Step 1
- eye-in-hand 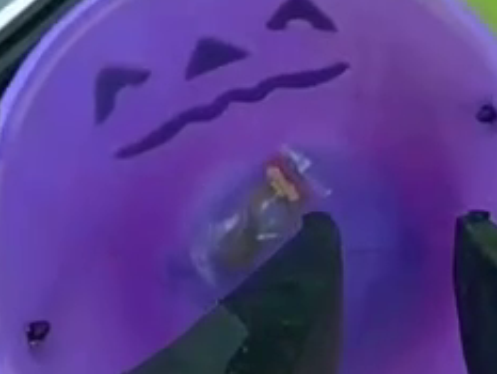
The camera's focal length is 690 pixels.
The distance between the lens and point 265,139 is 13.0 inches.
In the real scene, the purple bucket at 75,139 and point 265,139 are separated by 4.0 inches, point to point.
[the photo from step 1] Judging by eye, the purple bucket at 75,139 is 10.2 inches from the camera.
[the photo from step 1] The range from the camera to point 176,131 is 12.3 inches.
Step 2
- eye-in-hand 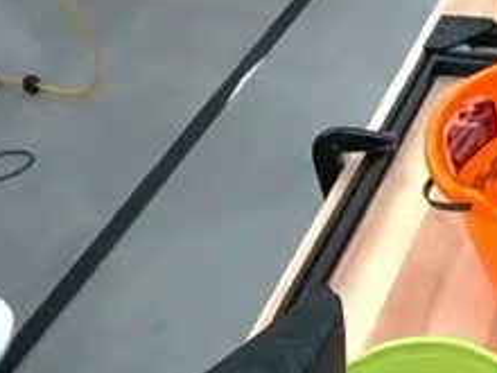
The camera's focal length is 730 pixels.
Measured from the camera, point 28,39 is 116.5 inches away.
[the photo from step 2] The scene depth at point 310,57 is 91.6 inches.
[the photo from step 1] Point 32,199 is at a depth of 9.5 inches.
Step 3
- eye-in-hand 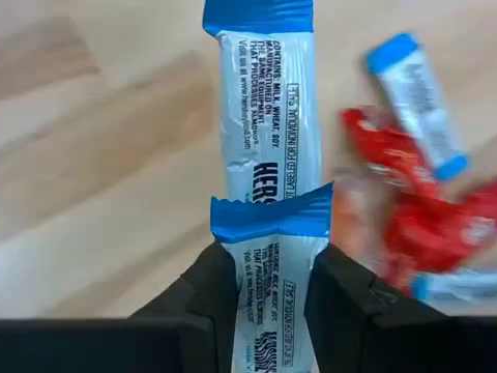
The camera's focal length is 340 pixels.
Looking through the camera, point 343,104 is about 7.9 inches away.
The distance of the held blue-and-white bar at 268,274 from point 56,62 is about 6.0 inches.
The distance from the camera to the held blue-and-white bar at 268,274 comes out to 3.5 inches.
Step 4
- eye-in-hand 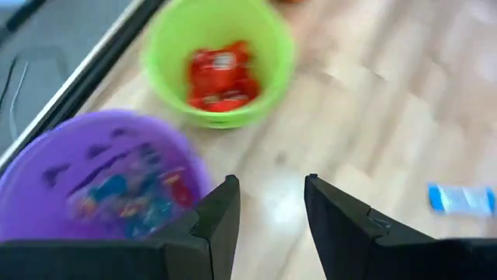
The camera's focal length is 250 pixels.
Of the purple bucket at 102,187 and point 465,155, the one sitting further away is point 465,155.
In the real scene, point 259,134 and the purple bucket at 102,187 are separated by 8.2 inches, point to point.
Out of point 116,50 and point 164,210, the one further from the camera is point 116,50.
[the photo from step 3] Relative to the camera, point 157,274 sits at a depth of 7.8 inches.
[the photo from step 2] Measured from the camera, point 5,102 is 105.2 inches away.
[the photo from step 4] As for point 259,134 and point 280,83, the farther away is point 259,134.
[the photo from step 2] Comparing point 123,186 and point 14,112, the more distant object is point 14,112.
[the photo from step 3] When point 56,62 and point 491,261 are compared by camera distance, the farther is point 491,261.
